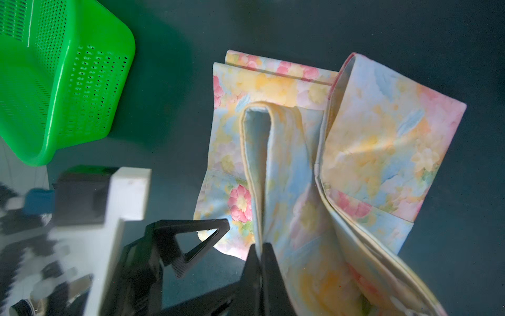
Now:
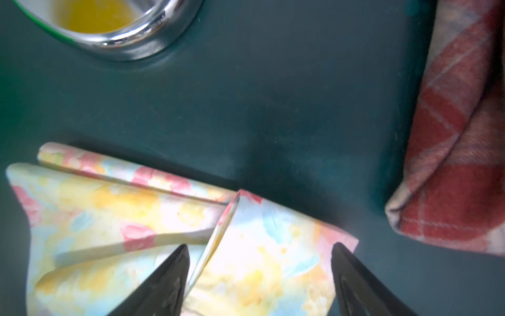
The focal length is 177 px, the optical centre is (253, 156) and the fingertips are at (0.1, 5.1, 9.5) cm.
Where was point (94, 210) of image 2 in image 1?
[253, 91]
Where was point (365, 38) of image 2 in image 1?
out of view
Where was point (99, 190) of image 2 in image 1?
[259, 75]
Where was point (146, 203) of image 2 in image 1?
[287, 83]
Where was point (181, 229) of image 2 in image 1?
[309, 105]
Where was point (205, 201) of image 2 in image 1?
[327, 84]
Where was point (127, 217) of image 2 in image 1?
[272, 96]
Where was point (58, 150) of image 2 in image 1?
[236, 52]
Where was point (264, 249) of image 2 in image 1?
[379, 108]
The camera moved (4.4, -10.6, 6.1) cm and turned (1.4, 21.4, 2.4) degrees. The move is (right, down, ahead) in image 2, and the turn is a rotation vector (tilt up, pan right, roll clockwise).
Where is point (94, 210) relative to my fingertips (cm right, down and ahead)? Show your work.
Same point in image 1: (253, 91)
Lens distortion: small, but non-square pixels can throw off triangulation
Depth by eye ≈ 14.0 cm
Right of the camera ≈ -12.6 cm
Down from the camera ≈ 4.0 cm
Offset = (right, down, depth) − fingertips = (-12.6, 4.0, 14.0) − (0.1, 5.1, 9.5) = (-12.7, -1.1, 4.5) cm
Would closing now pinch that exact spot? no
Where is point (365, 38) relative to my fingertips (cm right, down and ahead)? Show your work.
Same point in image 1: out of view, so can't triangulate
Depth by eye ≈ 14.4 cm
Right of the camera ≈ 9.1 cm
Down from the camera ≈ -8.9 cm
Offset = (right, down, depth) − fingertips = (9.1, -8.9, 14.4) − (0.1, 5.1, 9.5) = (9.0, -14.0, 4.9) cm
Would closing now pinch that exact spot? no
